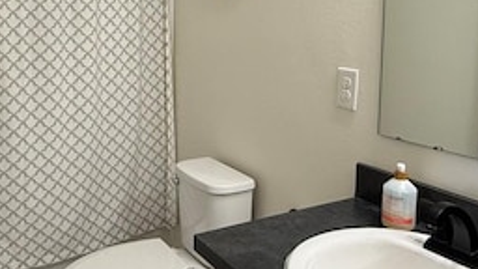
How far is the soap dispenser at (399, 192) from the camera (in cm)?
107.9
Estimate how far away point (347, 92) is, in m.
1.36
